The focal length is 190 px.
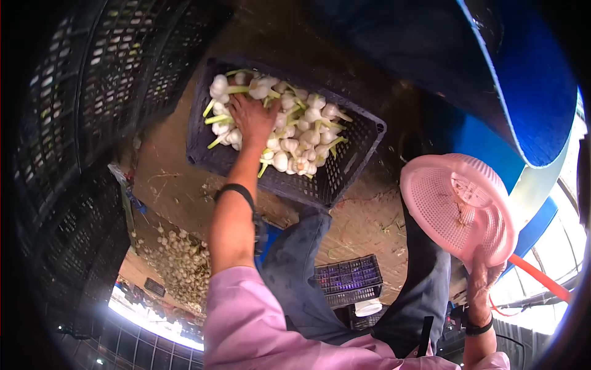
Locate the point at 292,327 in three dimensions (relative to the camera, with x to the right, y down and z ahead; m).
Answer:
(-0.026, 0.344, 0.347)

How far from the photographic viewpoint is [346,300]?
111.6 centimetres

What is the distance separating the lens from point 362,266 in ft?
3.468

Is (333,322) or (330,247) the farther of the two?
(330,247)

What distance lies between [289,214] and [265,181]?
38.8 cm

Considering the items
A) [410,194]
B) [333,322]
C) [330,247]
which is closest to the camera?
[410,194]

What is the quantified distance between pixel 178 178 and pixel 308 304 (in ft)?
2.415

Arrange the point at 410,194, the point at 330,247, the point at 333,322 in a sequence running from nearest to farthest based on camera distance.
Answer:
the point at 410,194
the point at 333,322
the point at 330,247

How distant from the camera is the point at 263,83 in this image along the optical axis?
35.8 cm

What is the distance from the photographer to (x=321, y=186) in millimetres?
573

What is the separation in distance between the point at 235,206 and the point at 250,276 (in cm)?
10.9

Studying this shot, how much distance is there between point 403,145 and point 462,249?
0.501 m

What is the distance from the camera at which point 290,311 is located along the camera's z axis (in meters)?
0.358

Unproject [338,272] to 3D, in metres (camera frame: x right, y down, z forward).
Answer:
(0.218, 0.569, 1.078)

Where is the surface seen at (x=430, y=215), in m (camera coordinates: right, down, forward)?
(0.248, 0.066, 0.304)

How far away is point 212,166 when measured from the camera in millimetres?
472

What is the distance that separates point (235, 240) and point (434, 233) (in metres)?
0.357

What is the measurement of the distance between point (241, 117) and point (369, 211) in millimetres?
723

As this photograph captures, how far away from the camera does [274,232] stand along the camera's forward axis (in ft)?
2.680

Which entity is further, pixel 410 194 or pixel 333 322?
pixel 333 322

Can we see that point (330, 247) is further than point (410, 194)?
Yes

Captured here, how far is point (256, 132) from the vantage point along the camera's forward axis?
0.389 m

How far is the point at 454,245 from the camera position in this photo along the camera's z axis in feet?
0.846
